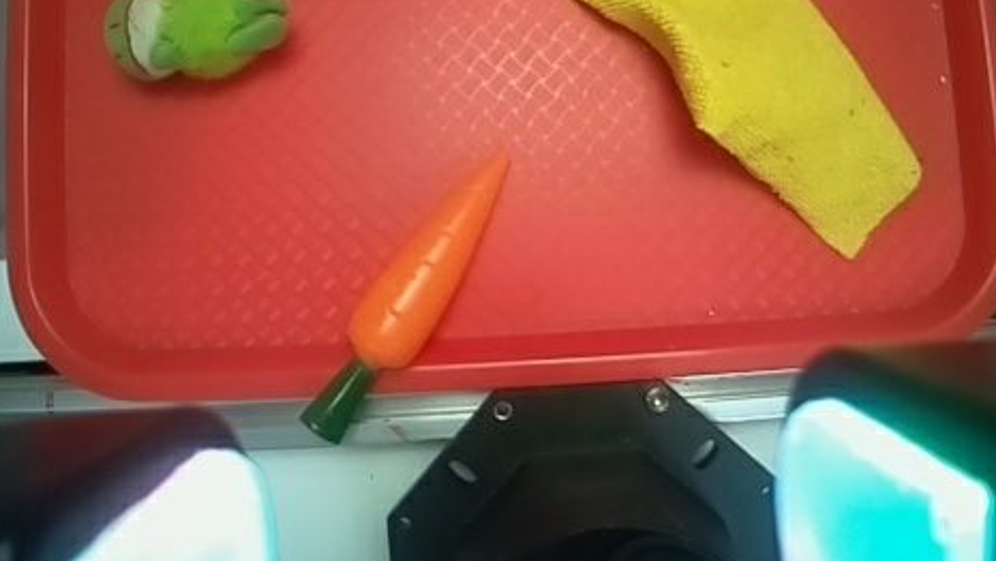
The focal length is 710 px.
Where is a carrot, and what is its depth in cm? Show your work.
Position in the image: (431, 270)
Endpoints: (316, 431), (506, 164)
Apparent size = sqrt((506 - 316)^2 + (431 - 164)^2) = 328 px
Actual size ≈ 11.9 cm
Depth = focal length * actual size / apparent size = 710 * 11.9 / 328 = 25.8 cm
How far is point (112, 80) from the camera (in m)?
0.281
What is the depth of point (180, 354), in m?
0.273
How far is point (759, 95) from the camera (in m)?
0.253
